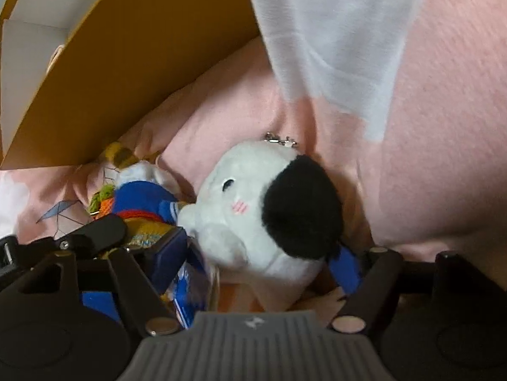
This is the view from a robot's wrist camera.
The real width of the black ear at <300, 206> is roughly 34 millimetres.
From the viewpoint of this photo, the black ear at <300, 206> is 114 millimetres away.
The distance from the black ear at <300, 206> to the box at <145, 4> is 121 millimetres.
